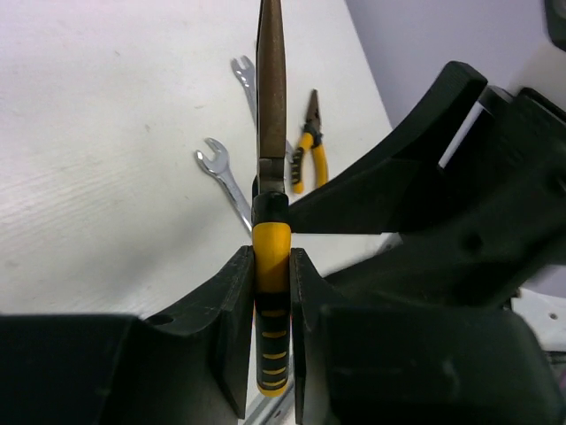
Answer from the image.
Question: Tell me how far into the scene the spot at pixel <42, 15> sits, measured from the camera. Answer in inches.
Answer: 9.8 inches

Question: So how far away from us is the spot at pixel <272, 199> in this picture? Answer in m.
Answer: 0.130 metres

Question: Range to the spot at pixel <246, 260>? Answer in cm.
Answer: 12.4 centimetres

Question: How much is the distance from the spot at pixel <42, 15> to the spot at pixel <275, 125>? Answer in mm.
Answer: 240 millimetres

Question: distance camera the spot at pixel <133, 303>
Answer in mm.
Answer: 261 millimetres

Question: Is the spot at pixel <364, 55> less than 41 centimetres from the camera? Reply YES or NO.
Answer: NO

